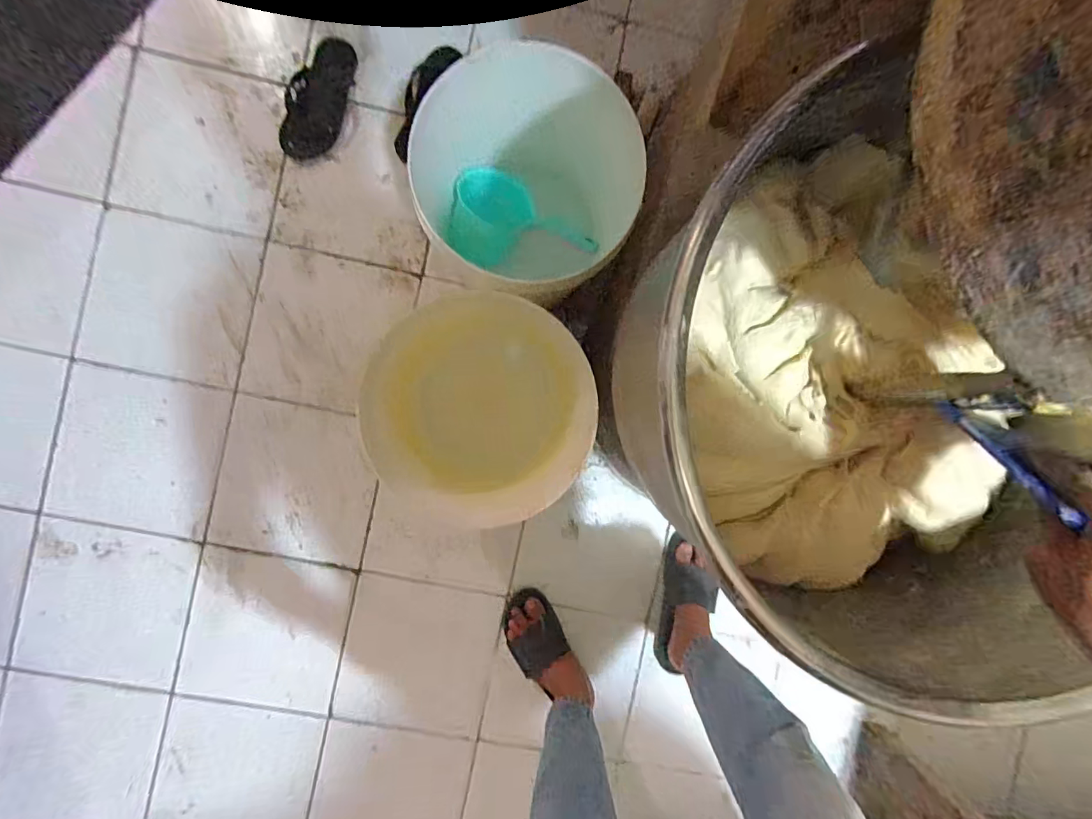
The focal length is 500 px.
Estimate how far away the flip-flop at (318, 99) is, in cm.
92.9
